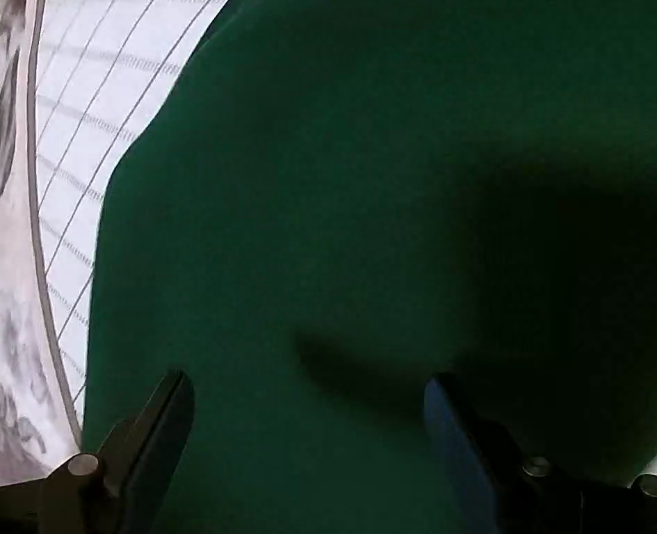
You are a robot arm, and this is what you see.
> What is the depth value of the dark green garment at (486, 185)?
11.8 cm
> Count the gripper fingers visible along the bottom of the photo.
There are two gripper fingers visible.
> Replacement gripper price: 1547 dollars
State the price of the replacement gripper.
1547 dollars
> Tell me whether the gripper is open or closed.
The gripper is open, with a wide gap between its fingers.
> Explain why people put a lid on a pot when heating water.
A lid traps heat and steam, so the water boils faster and uses less energy.
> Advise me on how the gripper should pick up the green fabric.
Pinch a small fold near its edge and lift slowly so it doesn't snag or slip.
